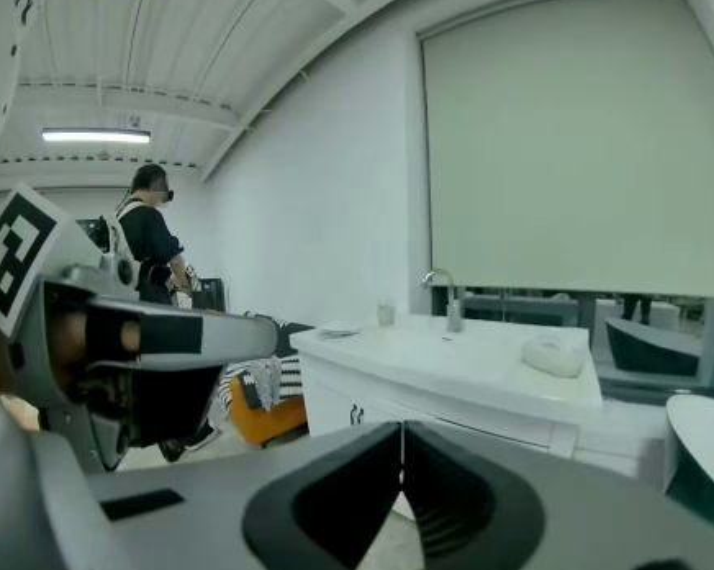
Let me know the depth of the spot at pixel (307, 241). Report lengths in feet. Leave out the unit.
5.9
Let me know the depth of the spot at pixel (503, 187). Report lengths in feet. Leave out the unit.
3.2
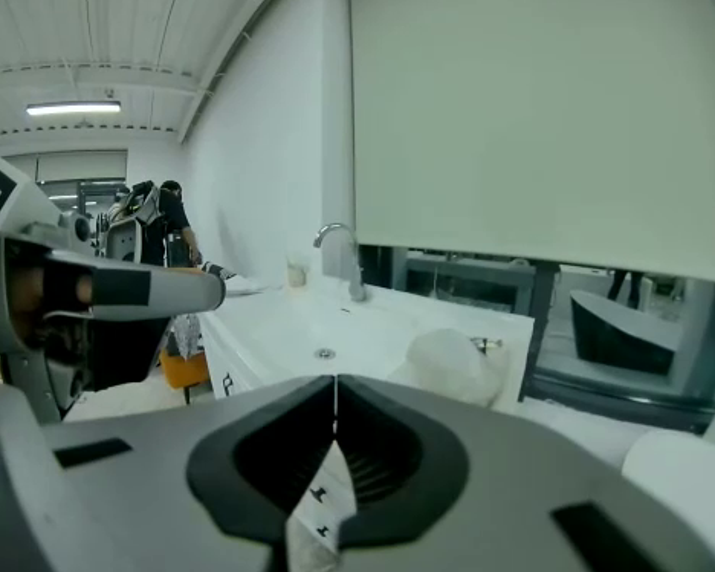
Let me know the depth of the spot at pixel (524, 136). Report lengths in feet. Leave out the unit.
1.7
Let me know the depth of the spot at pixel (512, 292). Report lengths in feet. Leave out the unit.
3.7
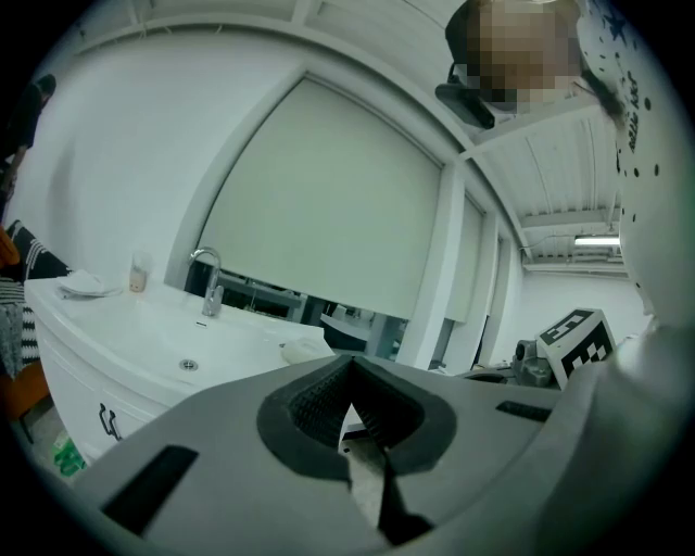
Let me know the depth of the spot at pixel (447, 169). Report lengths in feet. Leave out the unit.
4.5
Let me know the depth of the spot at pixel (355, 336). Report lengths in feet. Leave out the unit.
5.6
